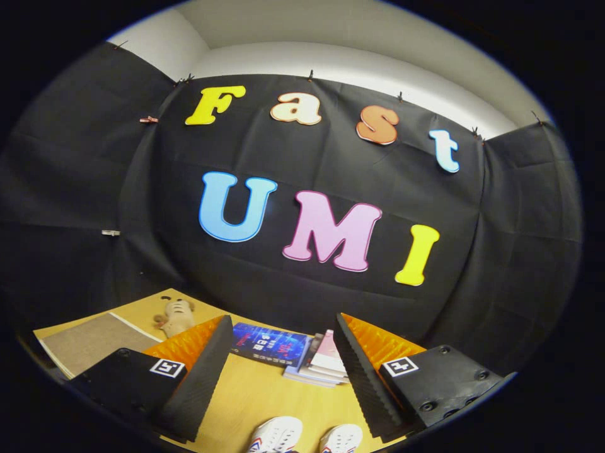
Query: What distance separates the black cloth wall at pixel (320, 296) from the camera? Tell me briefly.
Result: Measured from the camera, the black cloth wall at pixel (320, 296) is 0.82 m away.
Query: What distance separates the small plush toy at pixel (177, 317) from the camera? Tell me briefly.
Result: Measured from the camera, the small plush toy at pixel (177, 317) is 0.53 m away.
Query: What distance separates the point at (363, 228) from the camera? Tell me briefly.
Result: Measured from the camera, the point at (363, 228) is 0.82 m away.
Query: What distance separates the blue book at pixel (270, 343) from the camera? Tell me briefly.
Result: Measured from the camera, the blue book at pixel (270, 343) is 0.54 m away.
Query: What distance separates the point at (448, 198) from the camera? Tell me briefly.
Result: Measured from the camera, the point at (448, 198) is 0.79 m away.
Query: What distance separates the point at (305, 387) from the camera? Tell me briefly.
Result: Measured from the camera, the point at (305, 387) is 0.40 m away.
